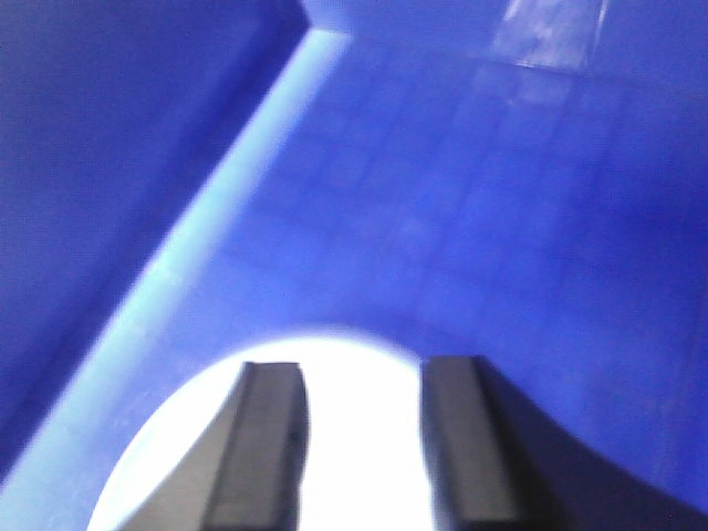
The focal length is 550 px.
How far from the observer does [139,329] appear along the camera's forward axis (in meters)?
0.337

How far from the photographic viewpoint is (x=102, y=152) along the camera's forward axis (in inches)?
12.50

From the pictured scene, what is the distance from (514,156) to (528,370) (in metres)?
0.137

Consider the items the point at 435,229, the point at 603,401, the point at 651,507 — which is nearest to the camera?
the point at 651,507

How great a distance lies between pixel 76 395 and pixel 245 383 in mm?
275

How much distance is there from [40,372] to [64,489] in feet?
0.240

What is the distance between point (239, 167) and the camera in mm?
384

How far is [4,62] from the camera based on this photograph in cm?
25.4

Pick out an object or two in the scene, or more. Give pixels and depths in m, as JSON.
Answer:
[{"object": "blue crate", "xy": [498, 221], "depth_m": 0.321}]

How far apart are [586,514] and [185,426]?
26.9 centimetres

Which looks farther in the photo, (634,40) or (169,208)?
(169,208)

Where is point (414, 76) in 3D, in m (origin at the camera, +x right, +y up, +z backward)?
(0.044, 0.124, -0.394)

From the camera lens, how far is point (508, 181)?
33.3 centimetres

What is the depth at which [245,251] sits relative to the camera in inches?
13.78

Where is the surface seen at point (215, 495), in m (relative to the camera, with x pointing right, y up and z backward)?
(-0.018, -0.033, -0.072)

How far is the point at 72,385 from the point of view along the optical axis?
12.81 inches

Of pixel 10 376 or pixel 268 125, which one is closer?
pixel 10 376

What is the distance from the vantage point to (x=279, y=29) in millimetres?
419
